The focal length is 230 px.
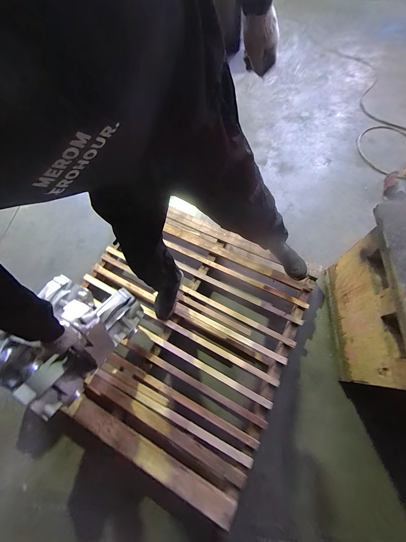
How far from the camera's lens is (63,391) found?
806 mm

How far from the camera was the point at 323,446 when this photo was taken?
1.054 m

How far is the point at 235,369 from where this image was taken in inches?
47.21

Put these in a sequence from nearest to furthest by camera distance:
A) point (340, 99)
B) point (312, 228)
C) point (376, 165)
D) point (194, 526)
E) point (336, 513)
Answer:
1. point (336, 513)
2. point (194, 526)
3. point (312, 228)
4. point (376, 165)
5. point (340, 99)

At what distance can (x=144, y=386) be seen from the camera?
112.6 centimetres

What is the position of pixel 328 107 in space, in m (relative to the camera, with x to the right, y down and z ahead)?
(1.161, -1.508, 1.973)

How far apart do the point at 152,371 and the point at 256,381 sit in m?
0.509

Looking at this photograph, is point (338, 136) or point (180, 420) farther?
point (338, 136)

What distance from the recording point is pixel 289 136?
185.9cm

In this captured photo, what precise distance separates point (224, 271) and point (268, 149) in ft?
4.001

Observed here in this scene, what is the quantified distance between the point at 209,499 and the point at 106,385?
2.098 feet

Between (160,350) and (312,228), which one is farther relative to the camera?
(312,228)

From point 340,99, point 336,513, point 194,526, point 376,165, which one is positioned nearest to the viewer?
point 336,513

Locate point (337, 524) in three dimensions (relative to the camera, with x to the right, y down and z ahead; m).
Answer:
(0.559, 1.046, 0.957)

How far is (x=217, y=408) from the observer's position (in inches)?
42.28

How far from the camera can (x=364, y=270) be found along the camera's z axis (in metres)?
0.958

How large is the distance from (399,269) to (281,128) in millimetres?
1693

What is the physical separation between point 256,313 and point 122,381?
763 mm

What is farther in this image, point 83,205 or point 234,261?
point 83,205

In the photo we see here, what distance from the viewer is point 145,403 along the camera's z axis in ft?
3.578

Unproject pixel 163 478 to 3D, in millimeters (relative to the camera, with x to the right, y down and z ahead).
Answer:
(-160, 848, 972)

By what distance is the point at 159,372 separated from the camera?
115.3 cm

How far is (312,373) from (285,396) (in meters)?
0.191
